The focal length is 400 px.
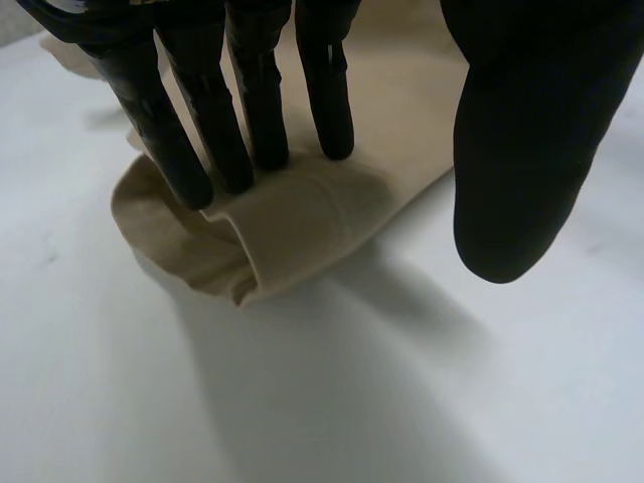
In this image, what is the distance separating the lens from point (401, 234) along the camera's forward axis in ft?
0.612

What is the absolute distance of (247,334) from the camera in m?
0.165

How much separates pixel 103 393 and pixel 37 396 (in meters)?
0.029

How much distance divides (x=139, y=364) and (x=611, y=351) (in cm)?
18.5

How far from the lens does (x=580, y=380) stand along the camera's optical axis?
141 millimetres

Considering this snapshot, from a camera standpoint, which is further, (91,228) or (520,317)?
(91,228)

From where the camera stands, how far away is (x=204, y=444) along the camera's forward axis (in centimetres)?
14.1

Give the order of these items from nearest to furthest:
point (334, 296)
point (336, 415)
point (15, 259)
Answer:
point (336, 415)
point (334, 296)
point (15, 259)

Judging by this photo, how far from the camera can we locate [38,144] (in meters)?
0.318

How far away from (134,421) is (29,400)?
0.165 feet

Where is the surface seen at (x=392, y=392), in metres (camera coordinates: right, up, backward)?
(0.026, -0.054, -0.144)

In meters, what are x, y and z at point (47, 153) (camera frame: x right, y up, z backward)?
(-0.212, 0.071, -0.302)

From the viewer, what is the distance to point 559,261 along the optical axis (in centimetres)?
17.0

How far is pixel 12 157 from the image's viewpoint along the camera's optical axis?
310 millimetres

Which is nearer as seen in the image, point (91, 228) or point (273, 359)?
point (273, 359)

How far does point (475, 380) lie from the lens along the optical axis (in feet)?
0.472

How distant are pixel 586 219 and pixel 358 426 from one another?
0.140m

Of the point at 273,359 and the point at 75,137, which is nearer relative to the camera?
the point at 273,359

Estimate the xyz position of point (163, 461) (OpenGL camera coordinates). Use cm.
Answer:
(-5.7, -7.7, -13.9)

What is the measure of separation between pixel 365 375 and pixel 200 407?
0.064m

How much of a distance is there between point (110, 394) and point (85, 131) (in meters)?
0.245

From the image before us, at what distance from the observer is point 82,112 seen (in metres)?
0.347

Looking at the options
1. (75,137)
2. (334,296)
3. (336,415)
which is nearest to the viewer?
(336,415)
